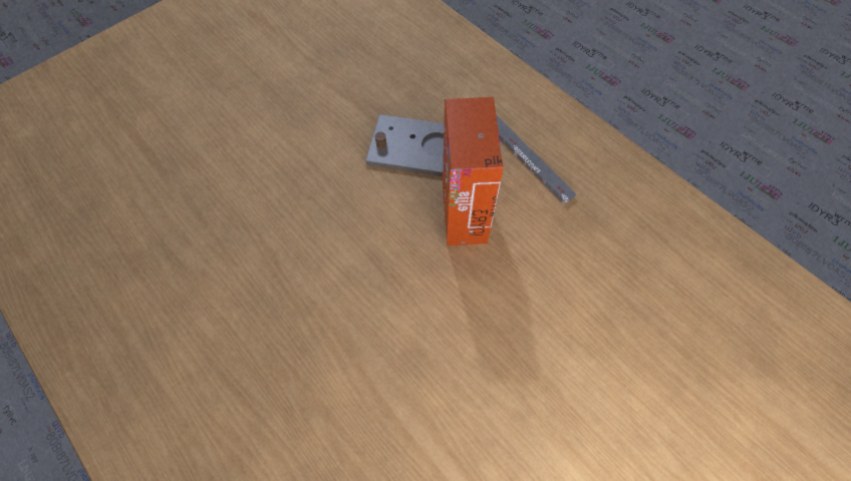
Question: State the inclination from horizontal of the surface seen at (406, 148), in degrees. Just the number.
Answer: 0

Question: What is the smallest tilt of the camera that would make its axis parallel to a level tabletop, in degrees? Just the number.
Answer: 63

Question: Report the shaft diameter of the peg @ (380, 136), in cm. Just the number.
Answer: 1.2

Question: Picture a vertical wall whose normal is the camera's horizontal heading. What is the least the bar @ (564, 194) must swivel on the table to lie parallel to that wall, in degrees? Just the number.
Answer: 54

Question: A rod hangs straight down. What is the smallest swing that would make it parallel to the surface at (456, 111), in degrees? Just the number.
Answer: 90

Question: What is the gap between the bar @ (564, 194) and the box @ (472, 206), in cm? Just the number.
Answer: 5.4

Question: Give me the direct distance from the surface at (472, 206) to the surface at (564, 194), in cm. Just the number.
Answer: 13.7

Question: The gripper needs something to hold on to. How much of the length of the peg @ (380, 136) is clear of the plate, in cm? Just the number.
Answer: 1.5

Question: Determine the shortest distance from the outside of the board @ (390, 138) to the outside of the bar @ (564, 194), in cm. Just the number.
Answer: 2.7

